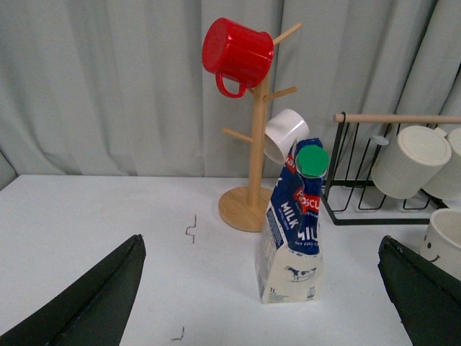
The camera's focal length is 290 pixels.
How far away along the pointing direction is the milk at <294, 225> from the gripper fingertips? around 0.170 m
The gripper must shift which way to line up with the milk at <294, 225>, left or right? right
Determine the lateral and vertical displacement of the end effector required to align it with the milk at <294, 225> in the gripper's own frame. 0.061 m right and 0.134 m down
